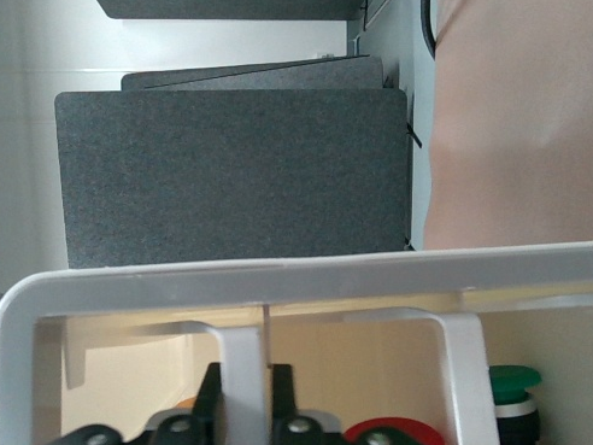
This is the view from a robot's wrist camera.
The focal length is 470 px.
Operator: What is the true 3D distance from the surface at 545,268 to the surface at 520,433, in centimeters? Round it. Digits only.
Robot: 10
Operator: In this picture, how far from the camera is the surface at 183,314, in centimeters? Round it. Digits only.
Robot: 14
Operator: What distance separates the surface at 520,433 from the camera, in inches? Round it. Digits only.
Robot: 8
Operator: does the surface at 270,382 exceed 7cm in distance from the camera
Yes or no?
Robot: yes
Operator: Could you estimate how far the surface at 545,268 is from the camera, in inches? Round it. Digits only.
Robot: 6
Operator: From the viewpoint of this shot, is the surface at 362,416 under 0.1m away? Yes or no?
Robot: no
